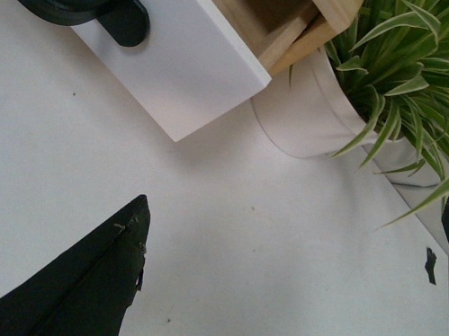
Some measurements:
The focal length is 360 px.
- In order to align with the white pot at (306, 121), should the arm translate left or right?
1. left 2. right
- 2.
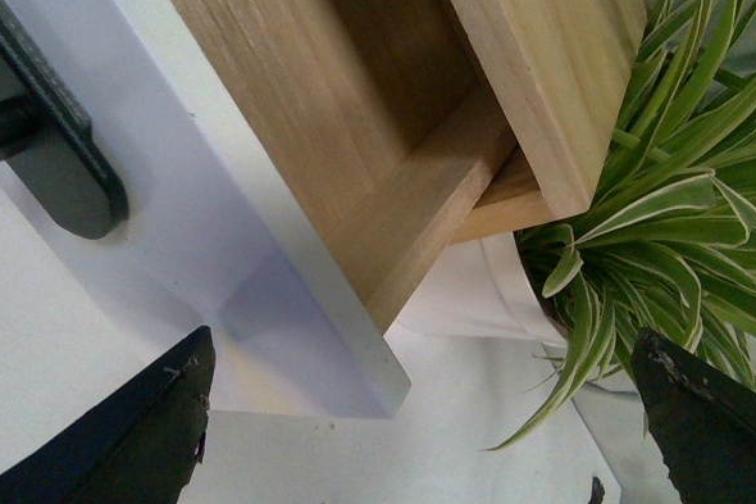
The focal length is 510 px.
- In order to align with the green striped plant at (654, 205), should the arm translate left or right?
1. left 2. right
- 2.
